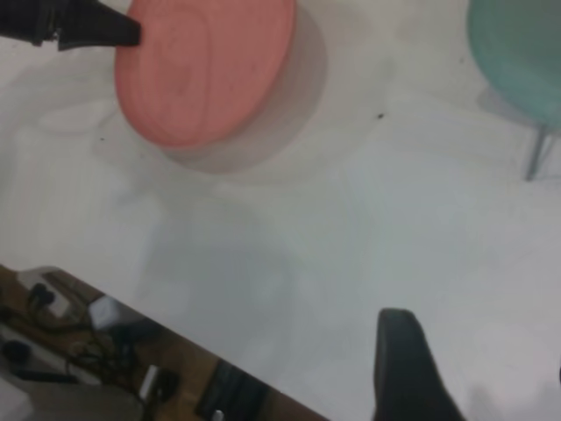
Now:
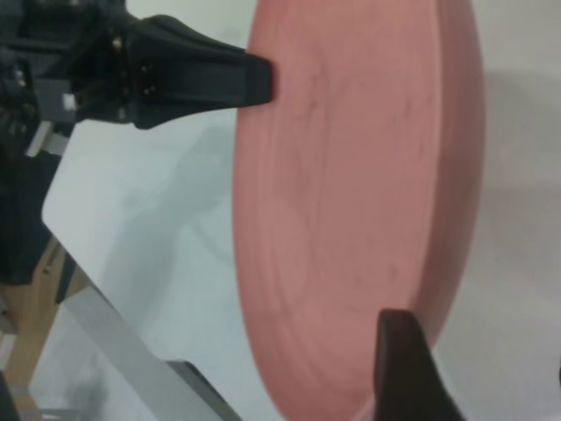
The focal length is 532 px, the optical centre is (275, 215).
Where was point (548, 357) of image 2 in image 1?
[344, 213]
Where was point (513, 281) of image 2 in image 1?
[324, 173]
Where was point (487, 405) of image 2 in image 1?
[308, 248]
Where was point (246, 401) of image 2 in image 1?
[117, 286]
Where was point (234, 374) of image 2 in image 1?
[104, 268]
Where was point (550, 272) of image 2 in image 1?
[345, 165]
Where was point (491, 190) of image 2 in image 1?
[310, 120]
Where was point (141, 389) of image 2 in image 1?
out of view
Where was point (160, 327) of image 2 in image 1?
[16, 245]
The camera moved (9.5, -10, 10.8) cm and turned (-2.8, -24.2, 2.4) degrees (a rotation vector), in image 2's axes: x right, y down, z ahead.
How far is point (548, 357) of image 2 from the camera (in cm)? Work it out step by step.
Same point in image 1: (344, 213)
Lens distortion: small
Corrected for the turn = (344, 213) rotated by (2.8, 24.2, -2.4) degrees = (602, 175)
Shift in y = 175 - 357 = -182 px
Pixels from centre = 175 - 215 = -40 px
Depth = (focal length * move down - pixels from centre * move ahead) / shift = (532 * (-10) - (-40) * 10.8) / (-182) = (-5320 - (-432)) / (-182) = -4888 / (-182) = 26.9 cm
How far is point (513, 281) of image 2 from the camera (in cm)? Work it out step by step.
Same point in image 1: (324, 173)
Lens distortion: small
Corrected for the turn = (324, 173) rotated by (2.8, 24.2, -2.4) degrees = (574, 131)
Shift in y = 131 - 281 = -150 px
Pixels from centre = 131 - 215 = -84 px
Depth = (focal length * move down - pixels from centre * move ahead) / shift = (532 * (-10) - (-84) * 10.8) / (-150) = (-5320 - (-907.2)) / (-150) = -4412.8 / (-150) = 29.4 cm
